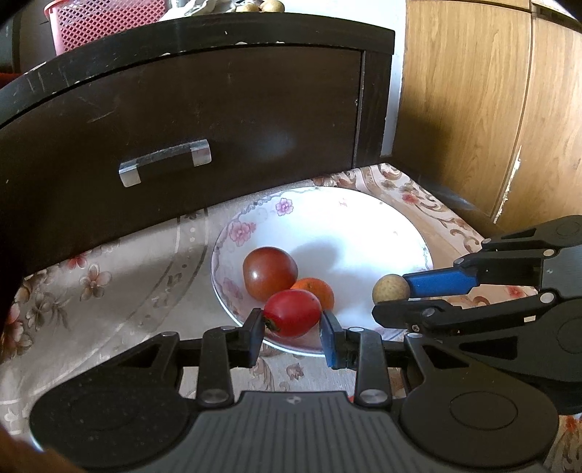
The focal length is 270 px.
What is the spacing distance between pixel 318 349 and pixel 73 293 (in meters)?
0.254

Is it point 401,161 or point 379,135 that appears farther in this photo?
point 401,161

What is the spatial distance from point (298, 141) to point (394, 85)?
27.15 inches

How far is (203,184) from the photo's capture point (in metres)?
0.270

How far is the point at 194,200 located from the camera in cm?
27.6

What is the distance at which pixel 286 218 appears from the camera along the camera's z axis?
0.909ft

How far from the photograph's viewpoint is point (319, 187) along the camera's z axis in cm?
28.2

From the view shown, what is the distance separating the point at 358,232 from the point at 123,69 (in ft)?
0.905

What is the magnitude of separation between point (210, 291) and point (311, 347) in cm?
11.0

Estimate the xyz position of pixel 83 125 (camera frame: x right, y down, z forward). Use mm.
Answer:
(-192, -115, 171)

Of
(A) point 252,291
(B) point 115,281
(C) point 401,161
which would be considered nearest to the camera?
(A) point 252,291

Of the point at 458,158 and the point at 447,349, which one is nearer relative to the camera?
the point at 447,349

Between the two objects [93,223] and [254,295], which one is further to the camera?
[93,223]

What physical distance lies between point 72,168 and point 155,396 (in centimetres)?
25.3

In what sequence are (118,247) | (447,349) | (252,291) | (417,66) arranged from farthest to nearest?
(417,66), (118,247), (252,291), (447,349)

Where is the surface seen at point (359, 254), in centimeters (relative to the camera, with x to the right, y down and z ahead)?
(6.3, 0.2, 25.1)

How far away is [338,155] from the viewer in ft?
1.066

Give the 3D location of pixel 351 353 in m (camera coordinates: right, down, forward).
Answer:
(0.024, 0.042, 0.105)

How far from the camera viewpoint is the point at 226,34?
0.180 meters

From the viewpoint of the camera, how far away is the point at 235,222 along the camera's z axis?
0.248 meters

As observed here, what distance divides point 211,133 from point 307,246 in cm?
14.7

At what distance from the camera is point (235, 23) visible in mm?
175

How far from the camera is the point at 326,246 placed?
259mm
